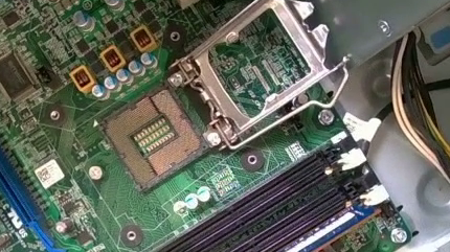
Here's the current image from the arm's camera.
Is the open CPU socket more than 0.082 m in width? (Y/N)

N

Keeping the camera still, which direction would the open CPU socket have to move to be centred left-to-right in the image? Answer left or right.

right

